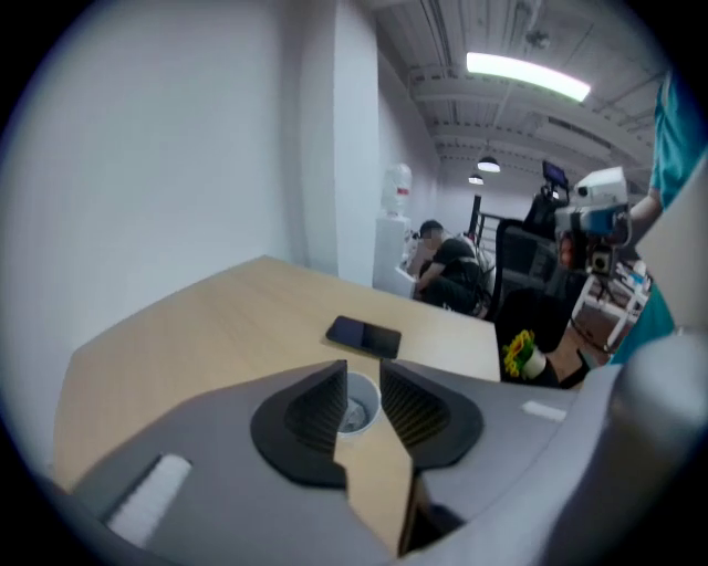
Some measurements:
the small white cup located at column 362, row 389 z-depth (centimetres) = 19.1
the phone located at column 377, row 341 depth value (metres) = 0.333
